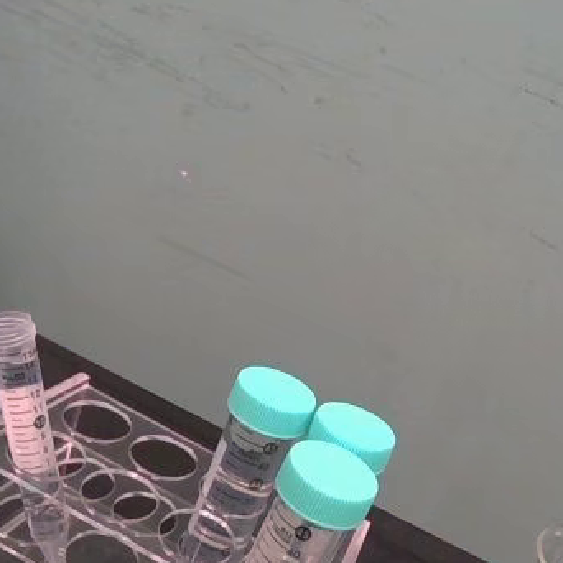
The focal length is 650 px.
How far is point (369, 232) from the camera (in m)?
0.71
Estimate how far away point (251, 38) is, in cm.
67.4
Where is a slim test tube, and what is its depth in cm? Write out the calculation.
Position in the image: (27, 432)
Edges: (7, 445), (50, 434)
Span in the image = sqrt((50 - 7)**2 + (445 - 434)**2) = 44 px
True span ~ 1.6 cm
Distance from the camera = focal length * true span / span in the image = 650 * 1.6 / 44 = 23.6 cm
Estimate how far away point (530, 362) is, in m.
0.70
